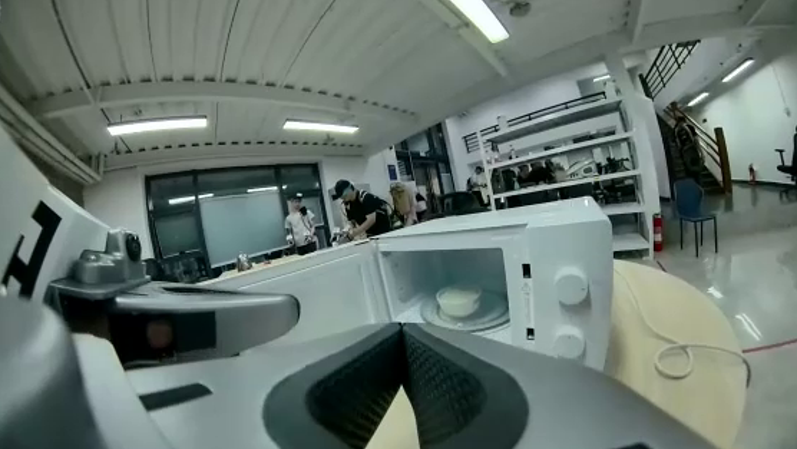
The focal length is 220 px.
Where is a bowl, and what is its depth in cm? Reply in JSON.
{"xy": [457, 301], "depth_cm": 43.5}
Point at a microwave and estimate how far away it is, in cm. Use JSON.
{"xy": [538, 266], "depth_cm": 23.7}
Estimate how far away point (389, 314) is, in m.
0.497
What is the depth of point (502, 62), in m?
2.530
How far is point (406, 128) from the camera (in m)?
4.251
